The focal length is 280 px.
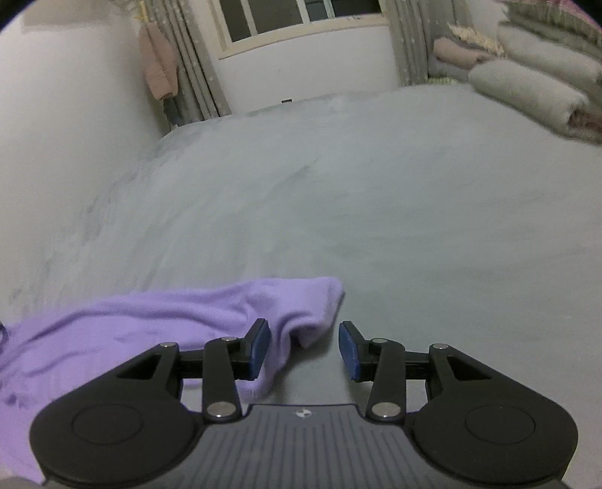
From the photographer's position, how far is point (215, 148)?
2.412 feet

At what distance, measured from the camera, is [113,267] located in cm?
36.3

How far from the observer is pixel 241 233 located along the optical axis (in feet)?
1.110

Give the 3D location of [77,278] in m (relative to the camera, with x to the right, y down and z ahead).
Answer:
(-0.400, 0.029, 0.370)

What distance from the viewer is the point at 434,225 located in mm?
266

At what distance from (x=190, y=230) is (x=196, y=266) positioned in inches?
3.78

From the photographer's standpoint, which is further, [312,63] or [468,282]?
[312,63]

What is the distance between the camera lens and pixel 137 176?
0.766 m

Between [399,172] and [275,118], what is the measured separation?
65.6cm

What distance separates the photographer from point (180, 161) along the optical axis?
2.402 feet

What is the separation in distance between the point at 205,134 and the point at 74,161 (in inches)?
37.67

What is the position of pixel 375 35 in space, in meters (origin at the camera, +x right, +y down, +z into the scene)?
(0.542, -1.749, 1.582)

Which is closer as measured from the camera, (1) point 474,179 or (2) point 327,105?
(1) point 474,179

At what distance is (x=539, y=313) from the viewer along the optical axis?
159mm

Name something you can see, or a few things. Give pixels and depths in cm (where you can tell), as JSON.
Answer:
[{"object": "window", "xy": [301, 14]}, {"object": "bed cover", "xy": [376, 207], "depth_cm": 31.4}]

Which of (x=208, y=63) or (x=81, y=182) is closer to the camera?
(x=81, y=182)

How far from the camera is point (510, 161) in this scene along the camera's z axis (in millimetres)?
341

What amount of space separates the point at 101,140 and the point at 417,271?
1944 millimetres
